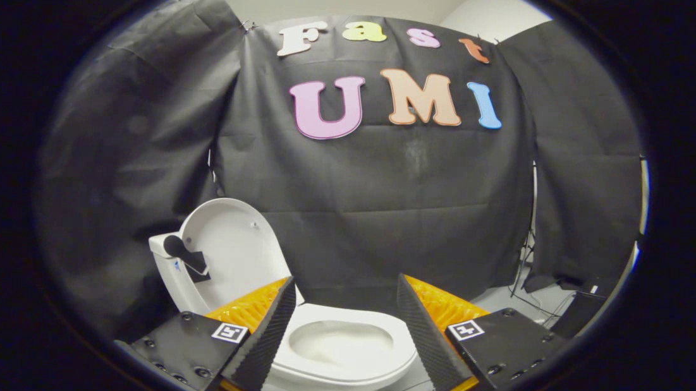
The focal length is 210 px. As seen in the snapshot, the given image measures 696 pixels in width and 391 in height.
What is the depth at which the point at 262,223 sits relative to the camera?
556 mm

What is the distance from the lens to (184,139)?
1.666 ft

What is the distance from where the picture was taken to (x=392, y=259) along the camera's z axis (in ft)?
2.47

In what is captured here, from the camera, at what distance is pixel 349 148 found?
2.428ft

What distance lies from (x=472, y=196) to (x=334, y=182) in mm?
564

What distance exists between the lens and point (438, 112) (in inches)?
27.90

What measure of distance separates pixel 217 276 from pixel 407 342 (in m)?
0.45

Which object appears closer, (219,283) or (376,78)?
(219,283)

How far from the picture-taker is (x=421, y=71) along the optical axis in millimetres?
694

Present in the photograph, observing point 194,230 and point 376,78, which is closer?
point 194,230

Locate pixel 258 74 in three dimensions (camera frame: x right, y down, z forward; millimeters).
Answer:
(-396, -616, 706)

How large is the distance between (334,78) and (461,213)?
807 mm

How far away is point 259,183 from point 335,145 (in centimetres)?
33.6

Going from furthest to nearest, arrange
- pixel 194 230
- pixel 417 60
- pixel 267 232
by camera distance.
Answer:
pixel 417 60, pixel 267 232, pixel 194 230

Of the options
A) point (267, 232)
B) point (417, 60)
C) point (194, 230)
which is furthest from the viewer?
point (417, 60)

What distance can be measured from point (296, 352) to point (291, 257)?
1.440 ft

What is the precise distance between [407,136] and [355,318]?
27.98 inches

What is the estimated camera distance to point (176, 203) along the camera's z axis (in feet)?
1.54

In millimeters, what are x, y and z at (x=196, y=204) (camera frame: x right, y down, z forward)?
(-527, 34, 579)

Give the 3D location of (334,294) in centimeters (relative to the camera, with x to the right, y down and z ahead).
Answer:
(-5.6, 46.5, 75.8)

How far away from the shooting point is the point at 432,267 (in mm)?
763

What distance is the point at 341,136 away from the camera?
73.6 cm
